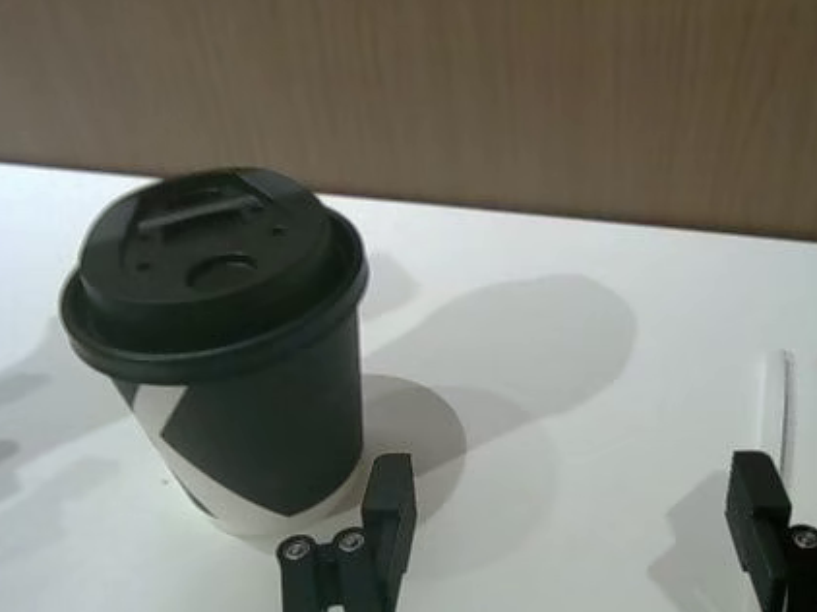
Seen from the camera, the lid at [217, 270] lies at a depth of 22 cm.
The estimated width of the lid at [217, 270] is 9 cm.
